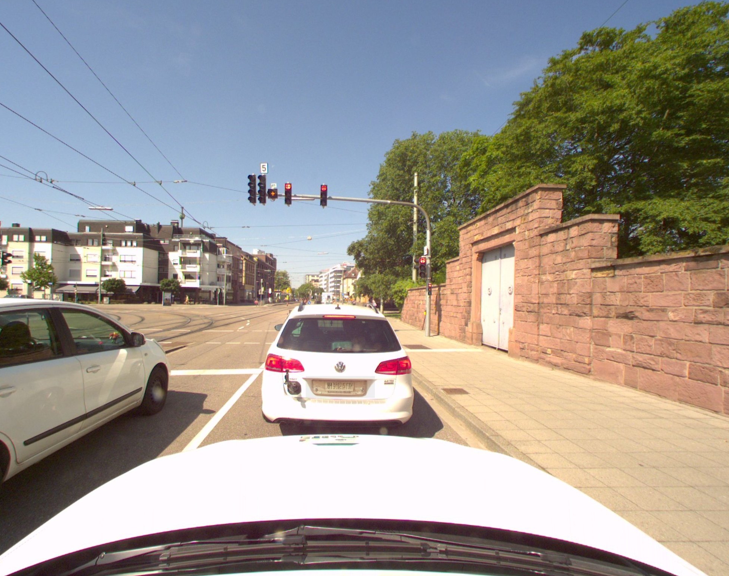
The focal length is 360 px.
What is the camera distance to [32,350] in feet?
8.63

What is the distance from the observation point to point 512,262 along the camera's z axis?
1007cm

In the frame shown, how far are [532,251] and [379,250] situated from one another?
18.0m

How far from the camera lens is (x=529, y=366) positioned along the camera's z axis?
8.02m

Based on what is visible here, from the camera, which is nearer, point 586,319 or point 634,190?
point 586,319

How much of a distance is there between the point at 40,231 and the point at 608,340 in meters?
77.6

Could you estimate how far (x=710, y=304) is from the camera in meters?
4.92

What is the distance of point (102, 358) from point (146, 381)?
915 millimetres

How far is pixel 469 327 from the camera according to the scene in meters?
12.1

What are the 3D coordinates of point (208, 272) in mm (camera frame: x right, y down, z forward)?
(-30636, -2944, 68066)

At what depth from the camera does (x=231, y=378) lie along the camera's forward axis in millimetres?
6437

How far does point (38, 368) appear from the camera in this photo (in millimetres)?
2602

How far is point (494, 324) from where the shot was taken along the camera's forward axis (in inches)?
436

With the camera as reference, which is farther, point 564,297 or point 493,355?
point 493,355

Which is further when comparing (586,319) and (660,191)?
(660,191)

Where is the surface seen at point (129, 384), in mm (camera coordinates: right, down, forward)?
(-2661, 1069, 3819)

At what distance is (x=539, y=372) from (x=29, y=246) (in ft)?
254

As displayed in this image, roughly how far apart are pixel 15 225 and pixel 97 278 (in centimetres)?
1941

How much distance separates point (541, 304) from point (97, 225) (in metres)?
77.7

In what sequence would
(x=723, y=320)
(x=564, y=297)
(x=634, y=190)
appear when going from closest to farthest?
(x=723, y=320), (x=564, y=297), (x=634, y=190)

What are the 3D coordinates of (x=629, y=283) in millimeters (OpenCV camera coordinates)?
(4033, -60, 6129)

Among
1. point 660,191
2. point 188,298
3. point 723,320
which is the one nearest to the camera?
point 723,320

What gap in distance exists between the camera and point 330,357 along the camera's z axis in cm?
367
